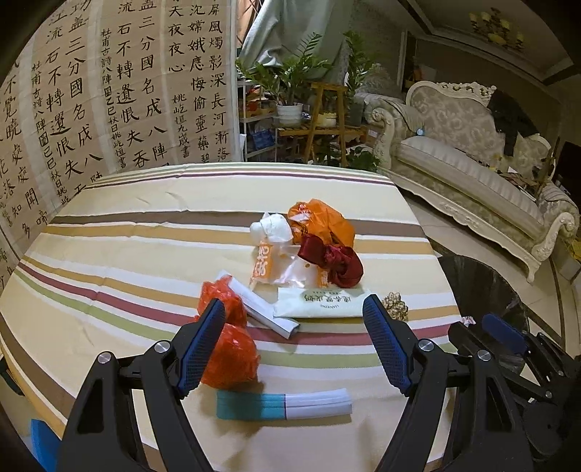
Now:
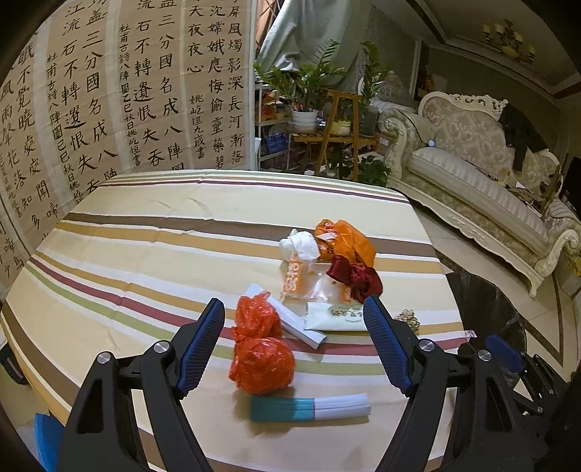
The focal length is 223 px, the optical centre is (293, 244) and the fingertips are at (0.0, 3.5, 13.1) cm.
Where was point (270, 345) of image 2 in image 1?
[226, 333]
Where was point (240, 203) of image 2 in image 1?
[215, 193]
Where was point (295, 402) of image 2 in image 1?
[263, 398]
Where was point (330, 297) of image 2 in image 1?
[304, 281]
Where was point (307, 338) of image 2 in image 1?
[276, 326]
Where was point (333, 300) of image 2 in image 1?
[308, 284]
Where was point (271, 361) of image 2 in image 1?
[226, 350]
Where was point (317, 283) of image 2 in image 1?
[289, 267]
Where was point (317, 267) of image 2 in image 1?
[289, 249]
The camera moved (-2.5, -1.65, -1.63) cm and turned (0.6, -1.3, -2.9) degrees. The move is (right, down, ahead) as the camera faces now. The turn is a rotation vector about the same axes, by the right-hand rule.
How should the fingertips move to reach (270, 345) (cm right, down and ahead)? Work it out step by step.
Same point in image 1: (226, 333)
Lens distortion: too large to triangulate
Depth by eye ≈ 14.3 cm
Right of the camera ≈ -1.6 cm
Down from the camera ≈ 7.1 cm
From the fingertips = (right, down, depth) − fingertips = (-1.6, 7.1, 14.3) − (0.0, 3.5, 13.1) = (-1.6, 3.6, 1.2) cm
Between the fingers? no
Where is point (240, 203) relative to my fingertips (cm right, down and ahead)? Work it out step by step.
Same point in image 1: (215, 193)
Lens distortion: too large to triangulate
Depth by eye ≈ 35.6 cm
Right of the camera ≈ -8.7 cm
Down from the camera ≈ -6.8 cm
From the fingertips = (right, down, depth) − fingertips = (-8.7, -6.8, 35.6) − (0.0, 3.5, 13.1) = (-8.7, -10.3, 22.5) cm
Between the fingers? no
